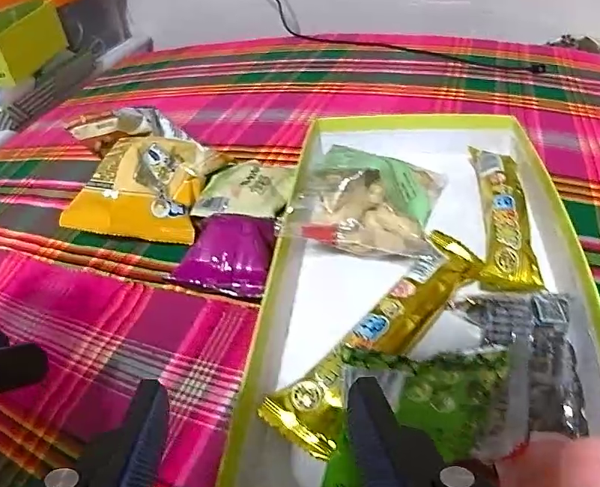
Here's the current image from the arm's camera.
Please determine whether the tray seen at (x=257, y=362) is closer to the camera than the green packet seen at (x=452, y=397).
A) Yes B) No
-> B
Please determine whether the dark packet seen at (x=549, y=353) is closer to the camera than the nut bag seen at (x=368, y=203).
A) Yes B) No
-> A
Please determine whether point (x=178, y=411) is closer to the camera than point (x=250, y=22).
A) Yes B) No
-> A
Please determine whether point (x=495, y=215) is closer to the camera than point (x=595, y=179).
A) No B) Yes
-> B
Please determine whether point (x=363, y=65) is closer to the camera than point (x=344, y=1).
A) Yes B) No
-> A
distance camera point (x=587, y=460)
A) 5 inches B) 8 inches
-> A
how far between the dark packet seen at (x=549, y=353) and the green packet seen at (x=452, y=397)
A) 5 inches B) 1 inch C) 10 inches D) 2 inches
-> D
